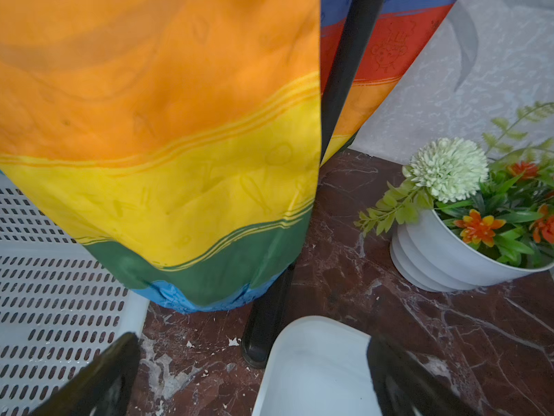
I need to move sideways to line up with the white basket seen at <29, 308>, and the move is 25.9 cm left.
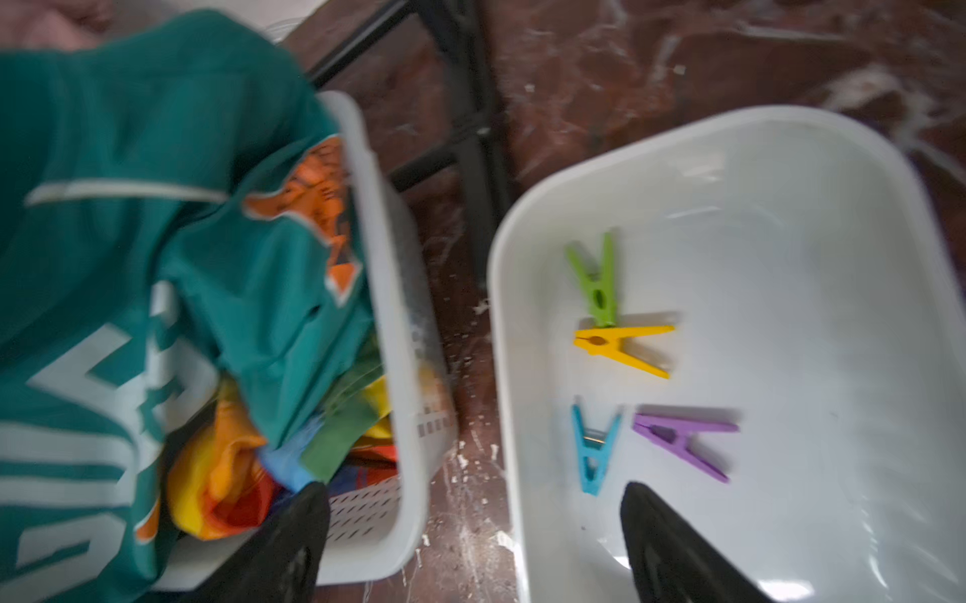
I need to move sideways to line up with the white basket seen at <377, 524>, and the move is 5.2 cm left.
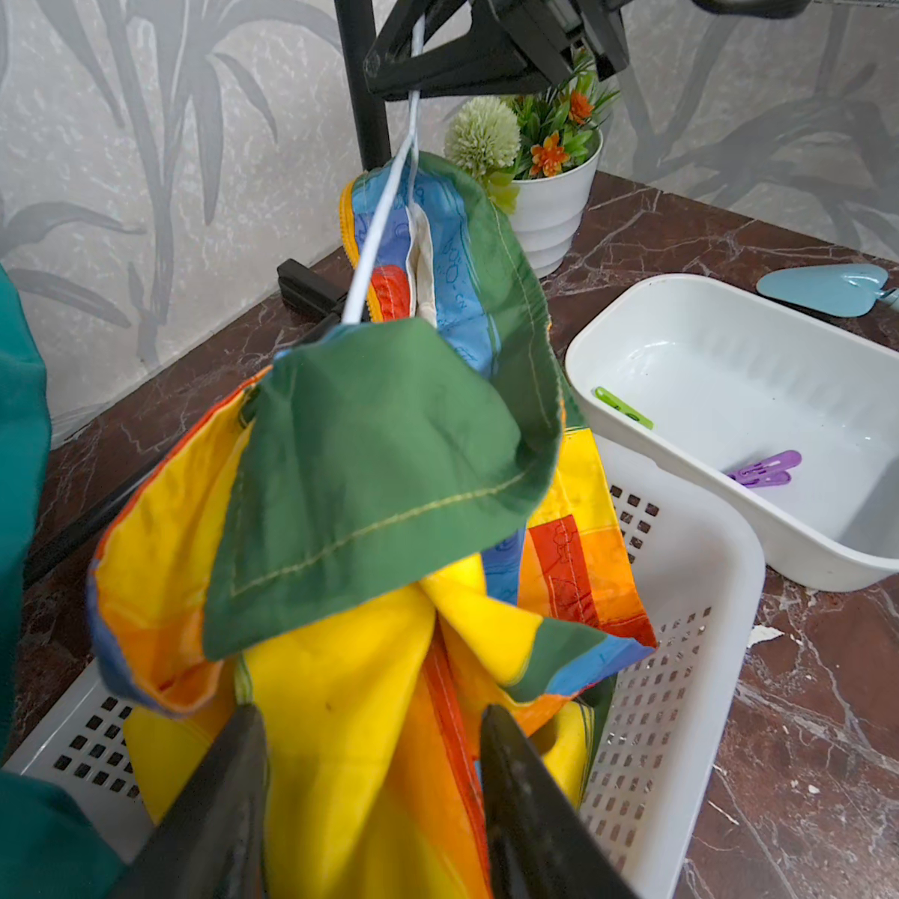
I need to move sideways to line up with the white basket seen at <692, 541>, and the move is 17.2 cm right.
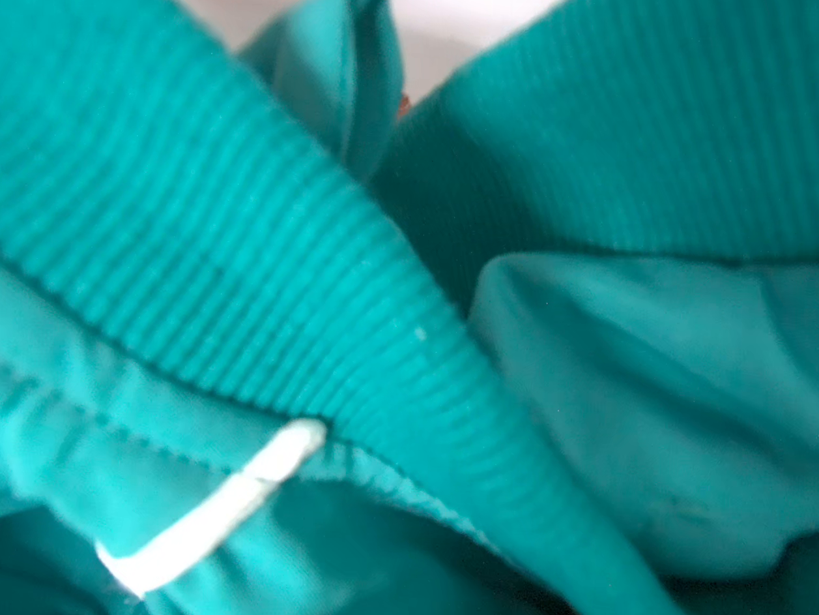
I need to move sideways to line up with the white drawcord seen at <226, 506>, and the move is 2.7 cm left.
